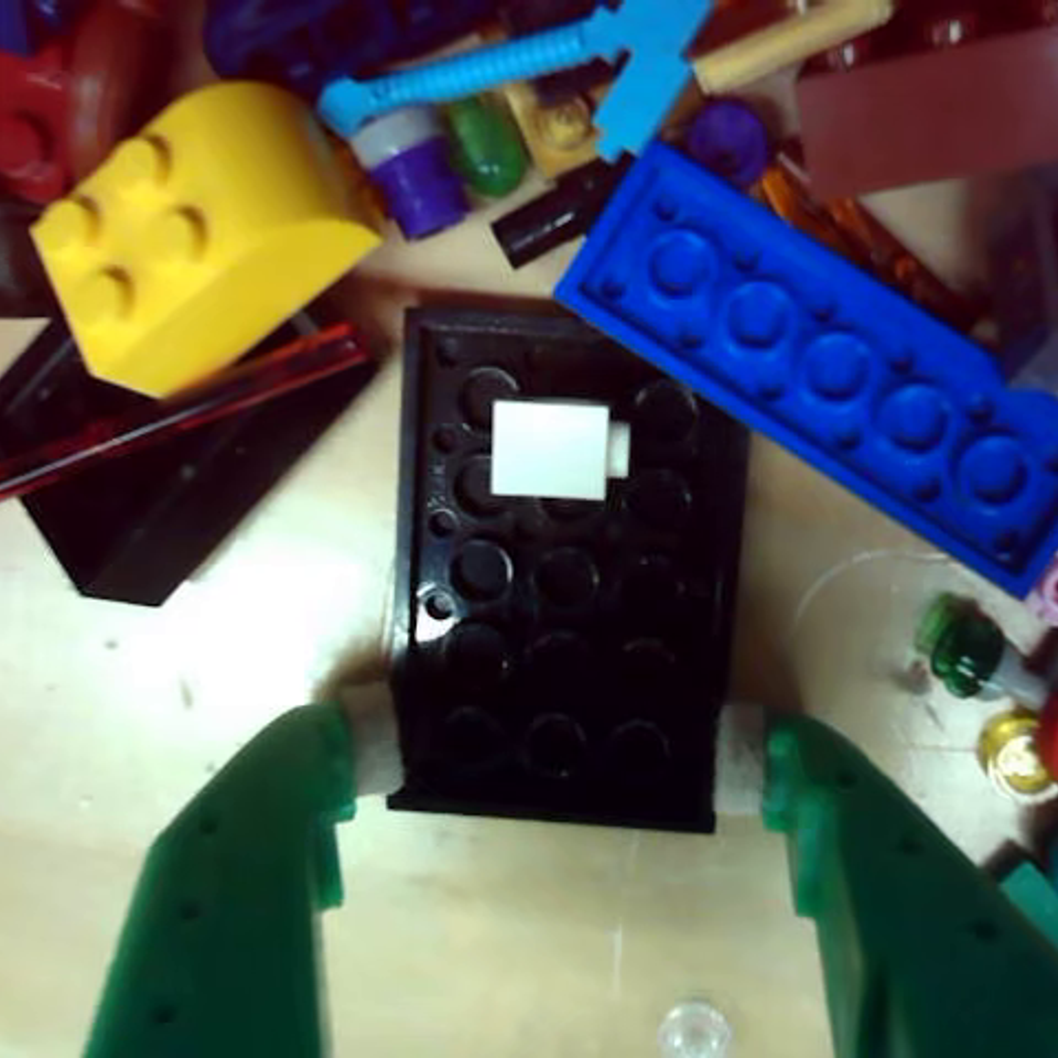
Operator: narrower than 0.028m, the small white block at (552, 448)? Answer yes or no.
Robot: yes
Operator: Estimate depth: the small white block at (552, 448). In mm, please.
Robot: 84mm
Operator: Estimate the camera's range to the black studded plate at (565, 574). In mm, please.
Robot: 93mm
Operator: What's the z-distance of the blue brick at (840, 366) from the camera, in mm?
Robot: 85mm
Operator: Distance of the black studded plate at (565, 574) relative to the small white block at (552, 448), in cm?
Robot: 1.7cm
